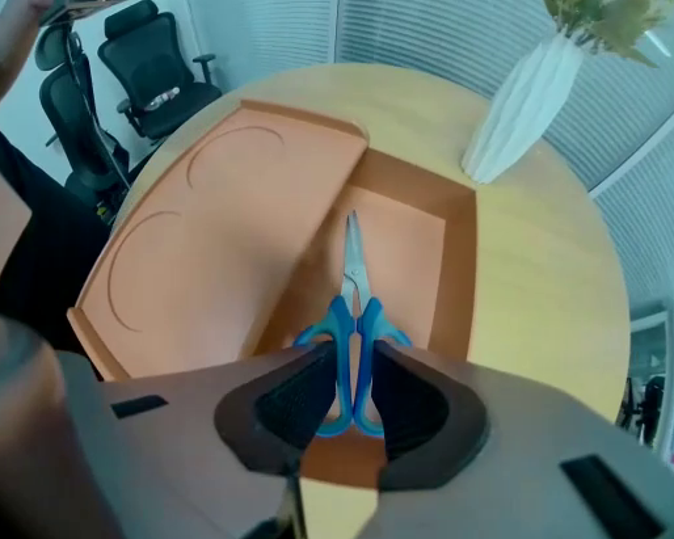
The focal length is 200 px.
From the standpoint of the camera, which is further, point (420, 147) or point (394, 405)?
point (420, 147)

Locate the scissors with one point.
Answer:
(353, 306)

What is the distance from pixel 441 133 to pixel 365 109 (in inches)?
5.37

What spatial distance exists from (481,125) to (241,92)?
0.439 metres

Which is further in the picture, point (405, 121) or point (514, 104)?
point (405, 121)

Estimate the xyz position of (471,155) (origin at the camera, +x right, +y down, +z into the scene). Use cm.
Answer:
(18.7, -15.7, 21.2)

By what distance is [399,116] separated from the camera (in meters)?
0.267

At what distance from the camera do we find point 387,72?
34.2 centimetres

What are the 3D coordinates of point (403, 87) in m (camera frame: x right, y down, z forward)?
(0.140, -0.398, 0.313)

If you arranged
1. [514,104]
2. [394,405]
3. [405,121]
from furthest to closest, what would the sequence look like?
1. [405,121]
2. [514,104]
3. [394,405]

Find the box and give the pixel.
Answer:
(460, 266)

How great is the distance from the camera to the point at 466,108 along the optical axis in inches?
11.77

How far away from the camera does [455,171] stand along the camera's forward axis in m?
0.224

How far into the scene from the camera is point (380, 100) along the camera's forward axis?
28.4cm

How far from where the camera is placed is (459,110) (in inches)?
11.45

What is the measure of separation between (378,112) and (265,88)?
0.783 feet

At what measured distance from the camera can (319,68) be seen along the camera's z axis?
335 mm

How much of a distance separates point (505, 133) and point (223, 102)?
46.9cm

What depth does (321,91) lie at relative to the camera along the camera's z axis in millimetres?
289
